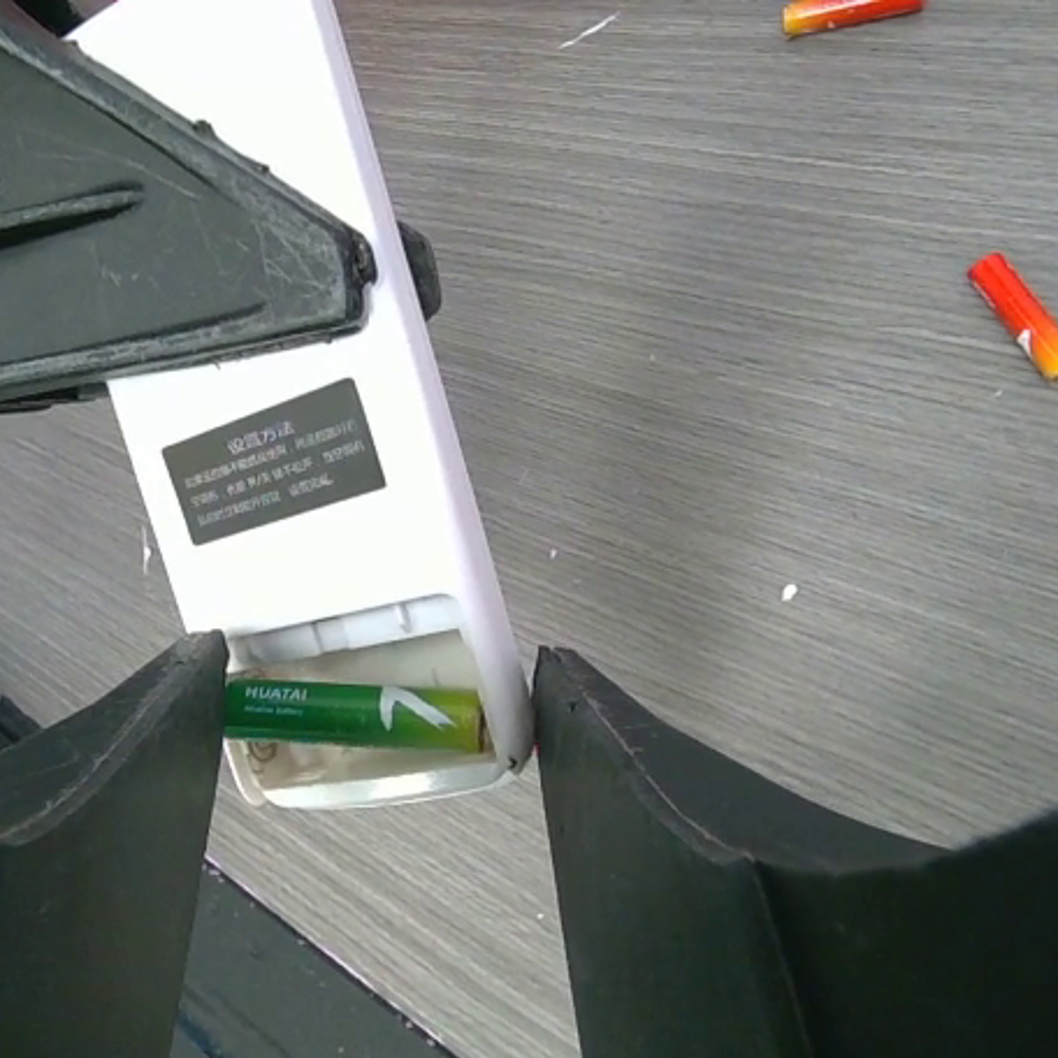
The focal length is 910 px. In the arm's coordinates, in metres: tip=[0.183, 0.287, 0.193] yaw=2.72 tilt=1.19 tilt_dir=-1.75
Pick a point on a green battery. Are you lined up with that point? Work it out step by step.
Green battery: at (388, 718)
Spot straight below the gripper: (378, 665)
Gap right in the image: about 0.005 m
Gap up in the image: about -0.009 m
Image right, in the arm's axes = (cos(yaw), sin(yaw)) = (cos(2.72), sin(2.72)) = (-0.912, 0.409)
Image up, in the arm's axes = (-sin(yaw), cos(yaw)) = (-0.409, -0.912)
Move = gap right * image right + gap up * image up = 0.005 * (-0.912, 0.409) + (-0.009) * (-0.409, -0.912) = (-0.001, 0.010) m
New position = tip + move = (0.183, 0.287) + (-0.001, 0.010) = (0.182, 0.297) m
Distance to move = sqrt((-0.001)^2 + 0.010^2) = 0.010 m
Lined up (within 0.02 m)? 0.010 < 0.02, so yes
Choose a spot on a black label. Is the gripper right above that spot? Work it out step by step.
Black label: at (295, 458)
Spot straight below the gripper: (378, 665)
Gap right in the image: about -0.002 m
Gap up in the image: about 0.030 m
Image right, in the arm's axes = (cos(yaw), sin(yaw)) = (cos(2.72), sin(2.72)) = (-0.912, 0.409)
Image up, in the arm's axes = (-sin(yaw), cos(yaw)) = (-0.409, -0.912)
Move = gap right * image right + gap up * image up = -0.002 * (-0.912, 0.409) + 0.030 * (-0.409, -0.912) = (-0.010, -0.028) m
New position = tip + move = (0.183, 0.287) + (-0.010, -0.028) = (0.173, 0.259) m
Distance to move = sqrt((-0.010)^2 + (-0.028)^2) = 0.030 m
Lined up (within 0.02 m)? 0.030 >= 0.02, so no
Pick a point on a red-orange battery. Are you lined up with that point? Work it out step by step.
Red-orange battery: at (1024, 314)
Spot straight below the gripper: (378, 665)
Gap right in the image: about 0.115 m
Gap up in the image: about 0.115 m
Image right, in the arm's axes = (cos(yaw), sin(yaw)) = (cos(2.72), sin(2.72)) = (-0.912, 0.409)
Image up, in the arm's axes = (-sin(yaw), cos(yaw)) = (-0.409, -0.912)
Move = gap right * image right + gap up * image up = 0.115 * (-0.912, 0.409) + 0.115 * (-0.409, -0.912) = (-0.152, -0.058) m
New position = tip + move = (0.183, 0.287) + (-0.152, -0.058) = (0.031, 0.229) m
Distance to move = sqrt((-0.152)^2 + (-0.058)^2) = 0.163 m
Lined up (within 0.02 m)? 0.163 >= 0.02, so no
